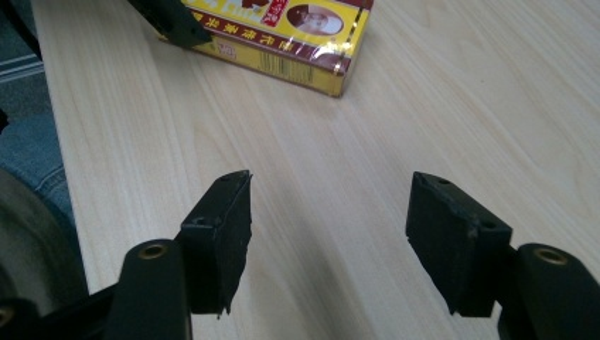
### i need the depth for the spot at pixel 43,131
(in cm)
26.6 centimetres

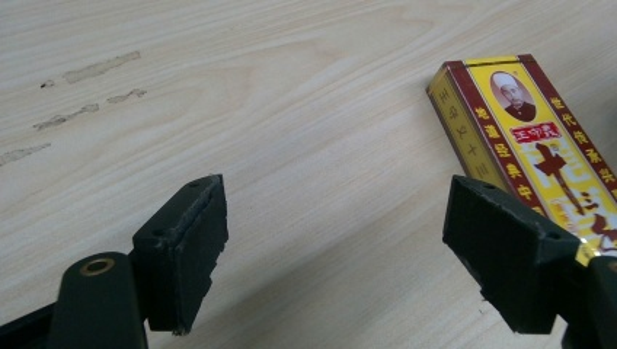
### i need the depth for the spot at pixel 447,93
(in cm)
17.1 centimetres

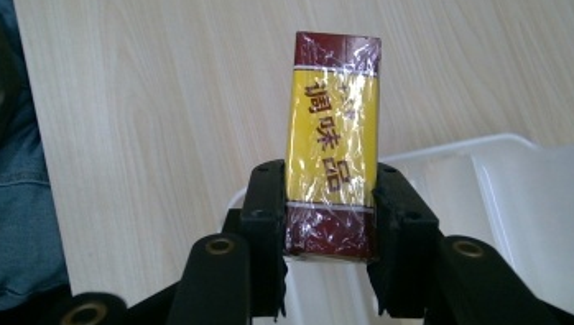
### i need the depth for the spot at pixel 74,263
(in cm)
24.9 centimetres

